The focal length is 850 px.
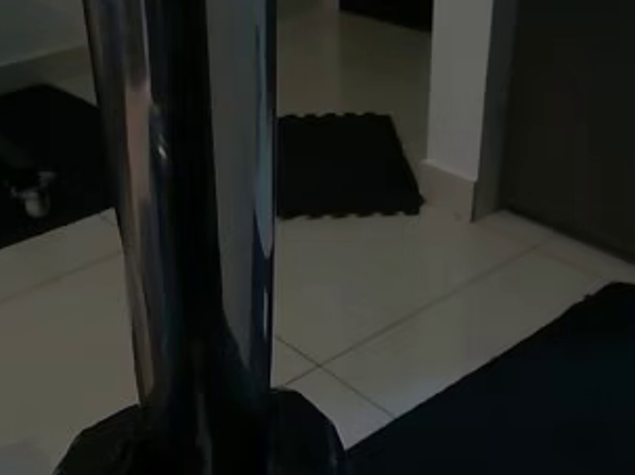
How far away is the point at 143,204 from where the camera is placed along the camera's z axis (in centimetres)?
8.3

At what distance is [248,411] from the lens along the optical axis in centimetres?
9.0

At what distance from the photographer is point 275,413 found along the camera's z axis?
93mm

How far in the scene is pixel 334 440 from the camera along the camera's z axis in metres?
0.088

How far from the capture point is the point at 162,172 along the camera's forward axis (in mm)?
81

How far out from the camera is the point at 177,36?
0.251ft

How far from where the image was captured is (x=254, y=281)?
8.8 centimetres

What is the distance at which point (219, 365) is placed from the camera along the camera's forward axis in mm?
88

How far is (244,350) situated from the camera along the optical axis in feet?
0.292
